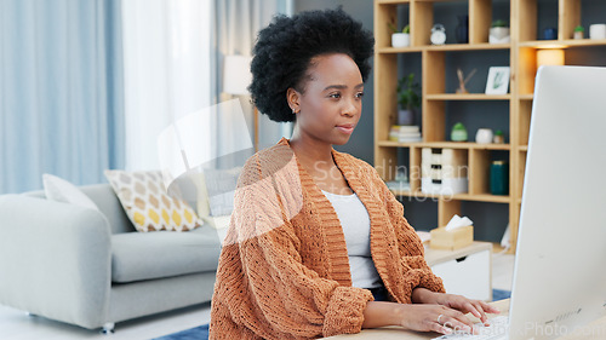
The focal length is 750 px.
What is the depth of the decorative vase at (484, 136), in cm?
514.5
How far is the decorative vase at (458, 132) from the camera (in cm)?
527.7
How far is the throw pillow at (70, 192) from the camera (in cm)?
355.5
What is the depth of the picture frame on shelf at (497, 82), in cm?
510.5
